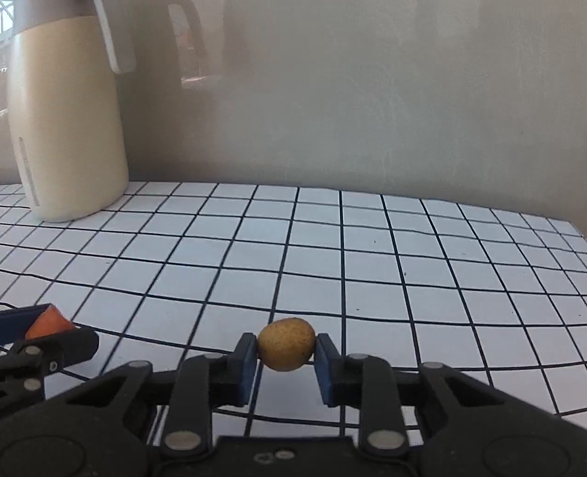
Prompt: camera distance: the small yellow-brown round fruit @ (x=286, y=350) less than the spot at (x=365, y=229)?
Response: yes

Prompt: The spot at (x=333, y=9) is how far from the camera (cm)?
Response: 31.4

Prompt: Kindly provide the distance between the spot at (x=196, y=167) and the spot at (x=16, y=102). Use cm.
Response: 24.4

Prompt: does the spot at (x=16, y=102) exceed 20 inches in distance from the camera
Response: no

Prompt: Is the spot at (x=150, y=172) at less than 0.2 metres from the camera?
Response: no

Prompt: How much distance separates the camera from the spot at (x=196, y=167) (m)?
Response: 0.426

